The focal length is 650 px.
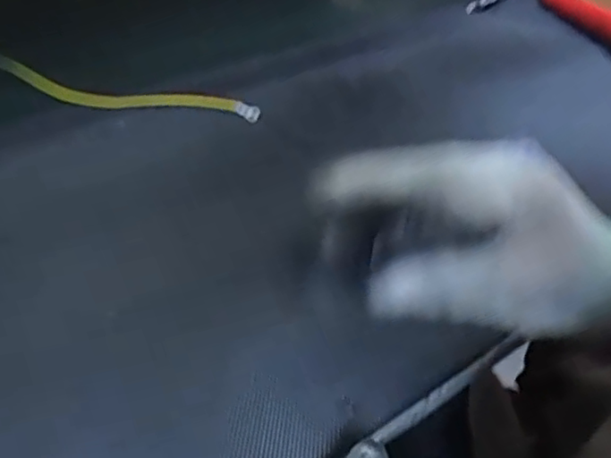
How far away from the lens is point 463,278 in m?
0.272

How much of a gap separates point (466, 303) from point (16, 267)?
256 mm

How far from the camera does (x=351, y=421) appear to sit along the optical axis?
311 mm

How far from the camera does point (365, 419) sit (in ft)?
1.029

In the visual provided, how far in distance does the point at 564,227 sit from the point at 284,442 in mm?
154

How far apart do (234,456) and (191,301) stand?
0.104 metres

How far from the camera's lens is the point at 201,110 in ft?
1.692

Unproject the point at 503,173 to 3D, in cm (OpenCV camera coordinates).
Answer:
(8.0, -2.3, 26.8)

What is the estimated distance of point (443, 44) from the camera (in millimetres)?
663

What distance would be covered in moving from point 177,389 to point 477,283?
155 mm

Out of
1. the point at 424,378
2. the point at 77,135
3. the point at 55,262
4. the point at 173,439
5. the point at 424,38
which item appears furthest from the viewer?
the point at 424,38

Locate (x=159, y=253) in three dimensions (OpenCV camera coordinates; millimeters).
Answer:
(-91, 15, 402)

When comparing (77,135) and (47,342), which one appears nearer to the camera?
(47,342)

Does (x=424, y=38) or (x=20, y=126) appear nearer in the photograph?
(x=20, y=126)

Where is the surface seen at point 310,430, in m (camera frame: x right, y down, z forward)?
(0.002, 0.094, 0.307)

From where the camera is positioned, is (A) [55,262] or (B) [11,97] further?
(B) [11,97]

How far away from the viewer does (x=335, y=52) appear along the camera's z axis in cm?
62.4

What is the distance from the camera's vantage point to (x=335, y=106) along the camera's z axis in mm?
557

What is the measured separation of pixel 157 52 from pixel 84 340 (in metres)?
0.445

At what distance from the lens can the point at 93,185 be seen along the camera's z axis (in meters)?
0.432

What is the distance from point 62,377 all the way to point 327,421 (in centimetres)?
13.3

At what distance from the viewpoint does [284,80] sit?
564 millimetres

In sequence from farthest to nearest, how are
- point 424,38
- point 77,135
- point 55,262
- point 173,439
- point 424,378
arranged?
1. point 424,38
2. point 77,135
3. point 55,262
4. point 424,378
5. point 173,439
